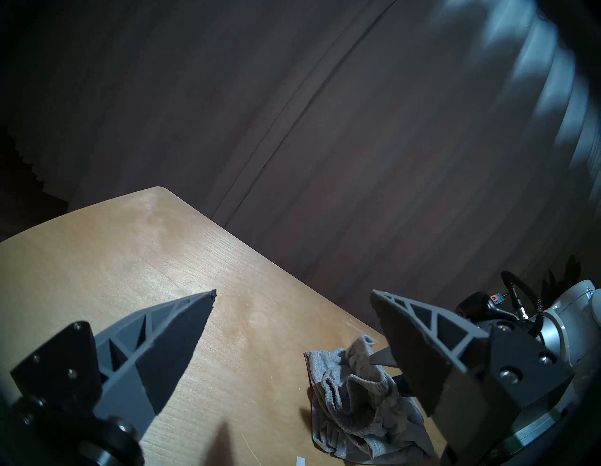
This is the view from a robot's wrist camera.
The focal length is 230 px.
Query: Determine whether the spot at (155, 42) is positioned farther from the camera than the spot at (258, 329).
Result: Yes.
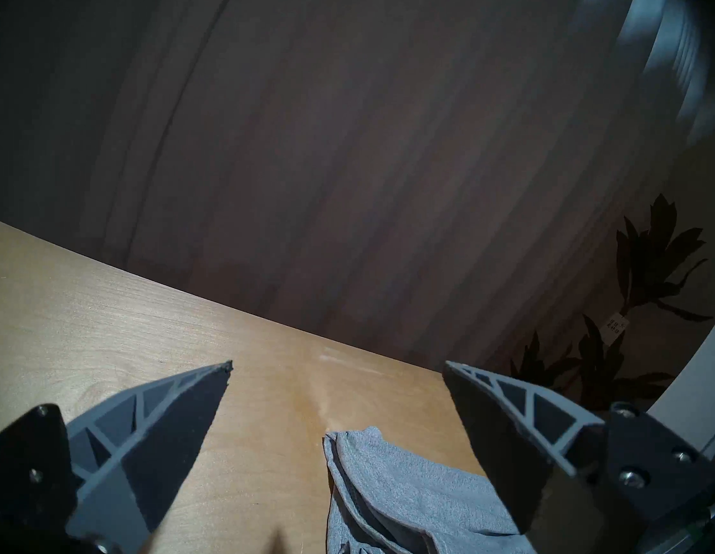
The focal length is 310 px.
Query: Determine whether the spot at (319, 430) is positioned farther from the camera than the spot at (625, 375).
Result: No.
